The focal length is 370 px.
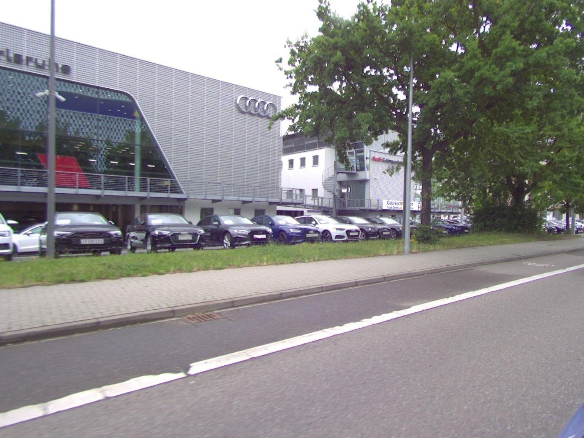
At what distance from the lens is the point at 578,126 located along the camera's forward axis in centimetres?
1857

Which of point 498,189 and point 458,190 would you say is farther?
point 458,190

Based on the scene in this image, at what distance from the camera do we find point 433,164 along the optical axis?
16004 millimetres

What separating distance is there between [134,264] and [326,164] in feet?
120

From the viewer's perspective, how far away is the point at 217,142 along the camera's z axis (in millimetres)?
29754

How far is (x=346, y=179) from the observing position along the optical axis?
1693 inches

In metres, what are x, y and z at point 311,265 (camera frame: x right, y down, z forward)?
(0.51, 1.17, 9.52)

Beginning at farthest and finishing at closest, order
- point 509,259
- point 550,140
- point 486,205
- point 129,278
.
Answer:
point 486,205 → point 550,140 → point 509,259 → point 129,278

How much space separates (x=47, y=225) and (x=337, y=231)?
1069 cm

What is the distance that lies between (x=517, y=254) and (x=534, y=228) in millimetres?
12316

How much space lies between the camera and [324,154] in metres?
43.1

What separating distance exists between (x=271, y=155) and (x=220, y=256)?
23.9 m

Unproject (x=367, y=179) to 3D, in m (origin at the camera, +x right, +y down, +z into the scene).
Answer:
(8.52, -4.31, 41.14)

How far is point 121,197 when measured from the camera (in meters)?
25.9

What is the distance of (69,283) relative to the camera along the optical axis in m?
6.82

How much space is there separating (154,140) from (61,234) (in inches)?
722

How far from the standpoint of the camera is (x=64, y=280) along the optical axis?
6.97 meters

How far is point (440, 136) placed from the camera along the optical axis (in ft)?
53.8

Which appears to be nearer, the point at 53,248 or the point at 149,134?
the point at 53,248

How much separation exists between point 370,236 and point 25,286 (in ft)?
42.1

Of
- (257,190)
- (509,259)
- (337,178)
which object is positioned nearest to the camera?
(509,259)

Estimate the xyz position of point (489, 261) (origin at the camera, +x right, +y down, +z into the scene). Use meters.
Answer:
(6.46, 1.34, 11.82)

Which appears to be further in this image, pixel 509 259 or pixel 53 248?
pixel 509 259
